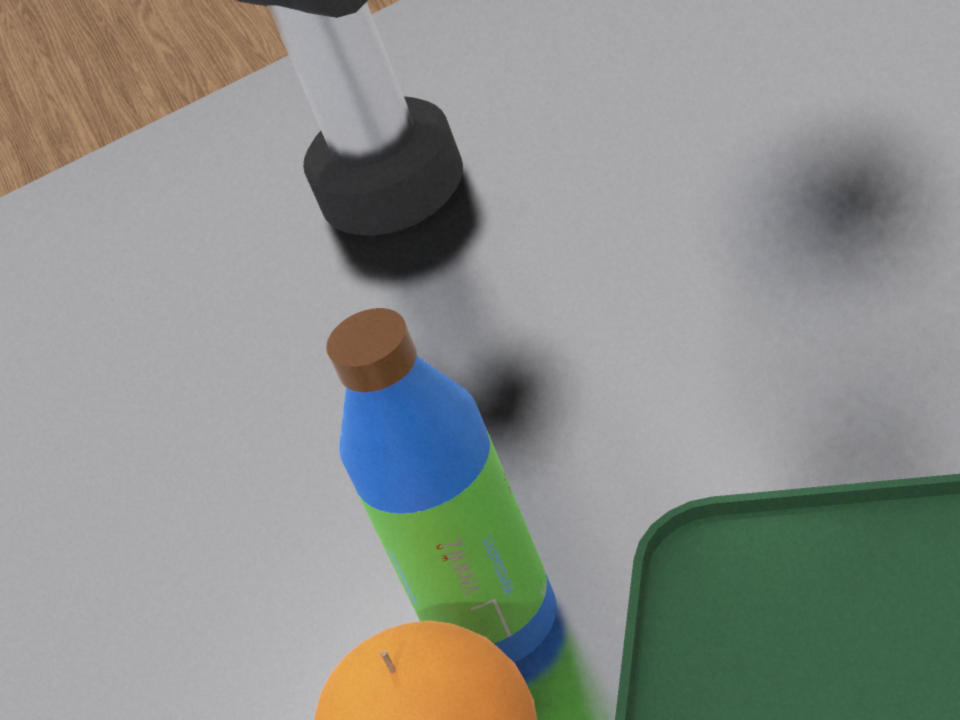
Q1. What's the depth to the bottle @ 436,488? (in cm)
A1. 73.6cm

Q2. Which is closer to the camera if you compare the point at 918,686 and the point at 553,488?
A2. The point at 918,686

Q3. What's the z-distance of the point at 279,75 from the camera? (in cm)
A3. 117.6cm

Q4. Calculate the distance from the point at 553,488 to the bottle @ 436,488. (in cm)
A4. 13.9cm

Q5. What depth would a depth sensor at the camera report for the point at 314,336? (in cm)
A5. 99.0cm

